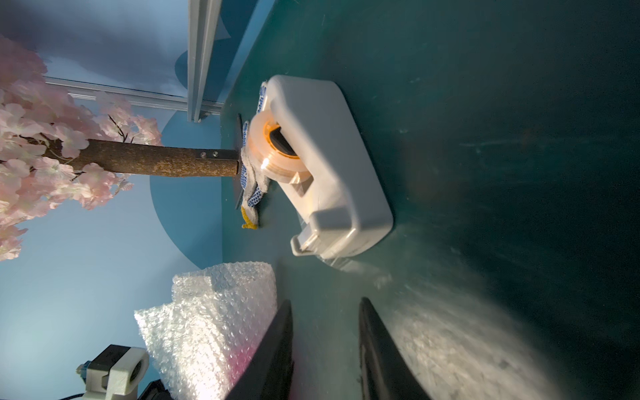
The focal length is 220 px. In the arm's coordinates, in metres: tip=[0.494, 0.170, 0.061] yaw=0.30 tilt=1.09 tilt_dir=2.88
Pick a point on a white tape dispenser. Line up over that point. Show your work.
White tape dispenser: pixel (329, 166)
Going straight down, the gripper lands at: (401, 293)
Offset right in the picture ≈ -0.019 m
Offset up in the picture ≈ 0.064 m
Picture right, in the arm's axes = (cos(yaw), sin(yaw)) = (cos(0.30), sin(0.30)) = (0.955, 0.296)
Picture up, in the arm's axes = (-sin(yaw), cos(yaw)) = (-0.296, 0.955)
Move = offset right * picture right + offset up * picture up = -0.019 * (0.955, 0.296) + 0.064 * (-0.296, 0.955) = (-0.037, 0.055) m
Target = tip + move = (0.494, 0.170) + (-0.037, 0.055) = (0.457, 0.225) m
Length of the move = sqrt((-0.037)^2 + 0.055^2) = 0.066 m
Already lined up (within 0.02 m)? 0.066 >= 0.02, so no
